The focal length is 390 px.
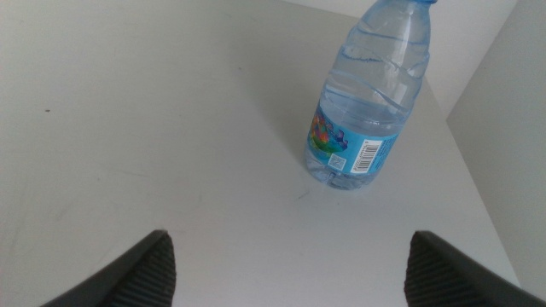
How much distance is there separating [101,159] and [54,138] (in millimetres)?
41

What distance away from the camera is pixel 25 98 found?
313 millimetres

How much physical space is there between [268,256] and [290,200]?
2.06 inches

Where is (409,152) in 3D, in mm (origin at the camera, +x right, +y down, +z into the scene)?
(129, 0, 365)

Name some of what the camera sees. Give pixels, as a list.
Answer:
- water bottle (368, 98)

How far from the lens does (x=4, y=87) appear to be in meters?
0.32

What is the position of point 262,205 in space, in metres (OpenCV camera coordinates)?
(-0.008, 0.038, 0.282)

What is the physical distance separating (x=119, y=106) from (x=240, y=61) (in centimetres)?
14.6

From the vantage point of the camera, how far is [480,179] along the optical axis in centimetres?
56.5

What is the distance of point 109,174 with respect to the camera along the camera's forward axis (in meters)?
0.27

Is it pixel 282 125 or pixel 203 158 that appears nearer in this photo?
pixel 203 158

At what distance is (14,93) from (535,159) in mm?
549

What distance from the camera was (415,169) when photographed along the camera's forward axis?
13.73 inches

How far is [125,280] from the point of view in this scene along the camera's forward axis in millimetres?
86

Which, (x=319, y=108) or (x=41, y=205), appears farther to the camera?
(x=319, y=108)

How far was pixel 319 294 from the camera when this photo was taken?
0.24 m

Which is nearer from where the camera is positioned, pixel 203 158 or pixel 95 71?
pixel 203 158

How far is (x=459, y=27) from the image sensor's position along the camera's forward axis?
0.59 meters
